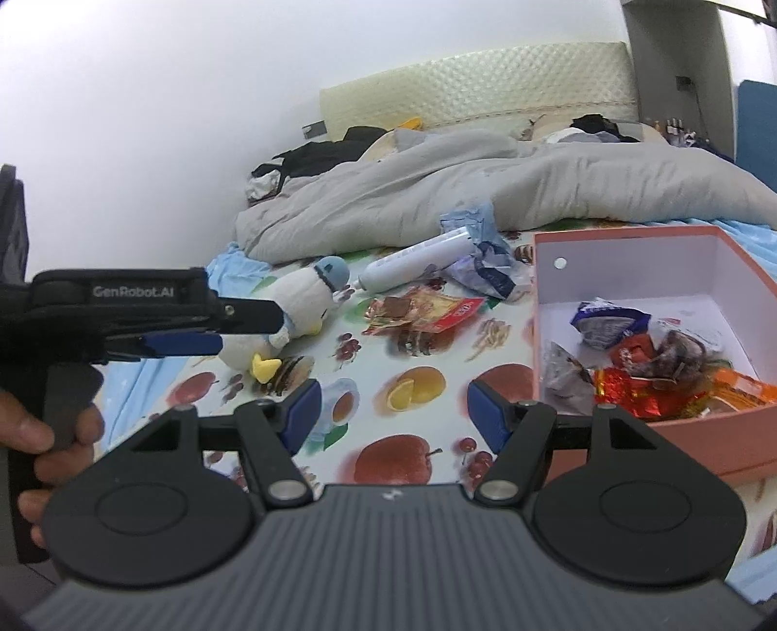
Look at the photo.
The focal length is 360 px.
- Along the camera's left-right direction, which way would the plush duck have to move to get farther from the white bottle seen at [432, 255]: left or right?
- Left.
- Facing the same way as the lens, would the box seen at [694, 274] be off to your left or right?
- Right.
- Which direction, as seen by the camera, would carry the plush duck away from the white bottle seen at [432, 255] rather than toward it: right or left?
- Left.
